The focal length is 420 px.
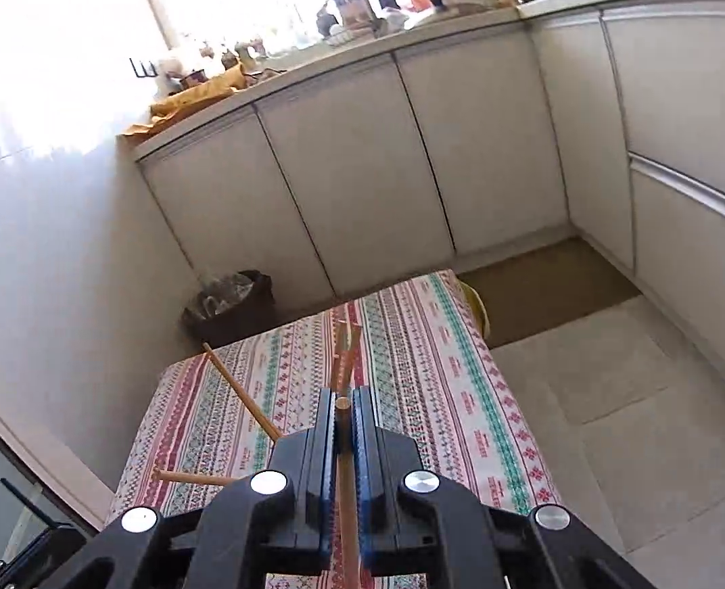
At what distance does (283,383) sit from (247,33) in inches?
57.41

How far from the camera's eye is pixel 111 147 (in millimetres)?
949

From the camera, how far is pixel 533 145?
108.8cm

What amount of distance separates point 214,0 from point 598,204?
1650 mm

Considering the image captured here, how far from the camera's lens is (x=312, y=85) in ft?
3.27

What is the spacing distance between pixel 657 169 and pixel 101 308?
1194mm

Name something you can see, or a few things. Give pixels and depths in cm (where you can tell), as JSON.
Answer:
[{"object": "counter", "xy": [561, 6], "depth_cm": 68.1}, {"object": "wooden chopstick", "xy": [347, 502]}]

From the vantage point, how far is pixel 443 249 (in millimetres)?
1251

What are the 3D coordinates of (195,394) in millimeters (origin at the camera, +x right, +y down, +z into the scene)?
(-297, 178, 687)

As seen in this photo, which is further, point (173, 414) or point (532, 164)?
point (532, 164)

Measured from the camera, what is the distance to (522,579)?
60 mm

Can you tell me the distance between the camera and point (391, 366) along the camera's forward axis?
0.60m

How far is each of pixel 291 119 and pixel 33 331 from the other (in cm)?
81.6

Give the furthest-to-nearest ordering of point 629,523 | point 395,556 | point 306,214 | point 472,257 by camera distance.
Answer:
point 472,257 > point 306,214 > point 629,523 > point 395,556

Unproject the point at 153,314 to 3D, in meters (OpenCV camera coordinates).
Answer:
(-0.532, 0.051, 0.972)

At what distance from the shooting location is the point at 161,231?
3.680 feet

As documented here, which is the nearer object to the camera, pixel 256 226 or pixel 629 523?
pixel 629 523

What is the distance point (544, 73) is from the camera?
0.96 metres
